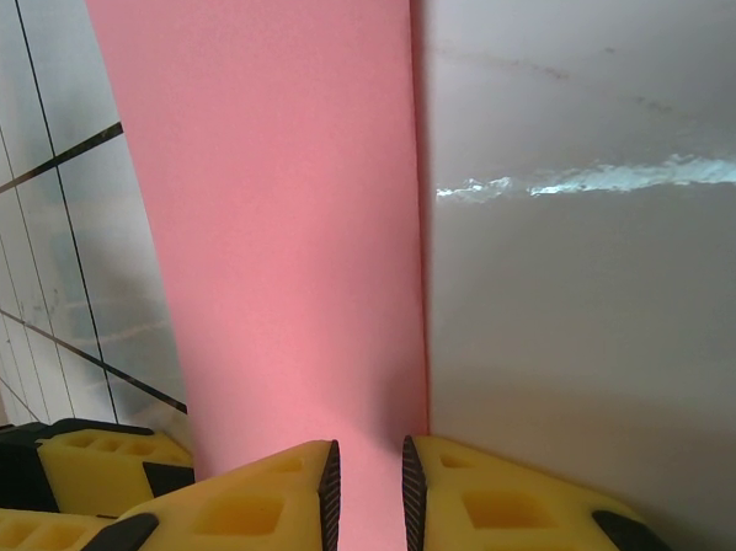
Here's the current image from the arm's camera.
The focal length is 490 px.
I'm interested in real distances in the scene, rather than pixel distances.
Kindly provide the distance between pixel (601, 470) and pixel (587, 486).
0.4 cm

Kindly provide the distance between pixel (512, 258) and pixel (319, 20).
5.3 cm

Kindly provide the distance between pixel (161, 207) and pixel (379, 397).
9.4 cm

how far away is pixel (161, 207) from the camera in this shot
14.7 cm

